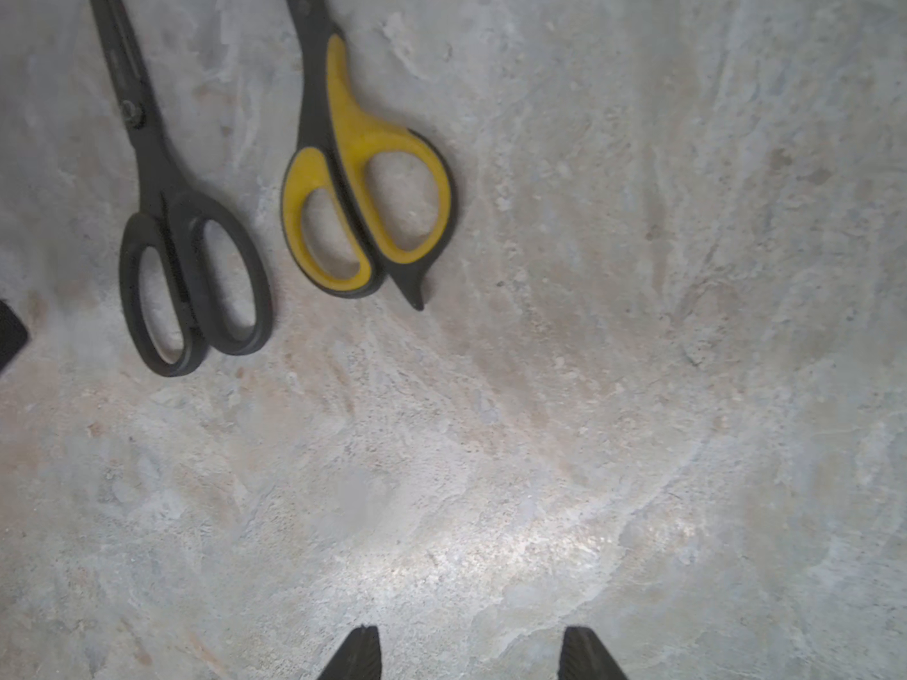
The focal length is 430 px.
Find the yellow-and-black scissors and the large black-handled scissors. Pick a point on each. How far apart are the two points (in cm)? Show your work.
Yellow-and-black scissors: at (341, 138), depth ≈ 15.8 cm
Large black-handled scissors: at (170, 221), depth ≈ 18.2 cm
Difference in the image plane ≈ 8.2 cm
Depth difference = 18.2 − 15.8 = 2.4 cm
Total distance = √(difference in the image plane² + depth difference²) = √(8.2² + 2.4²) = 8.5 cm
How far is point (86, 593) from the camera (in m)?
0.242
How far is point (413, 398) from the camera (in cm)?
18.3
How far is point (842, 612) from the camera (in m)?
0.162
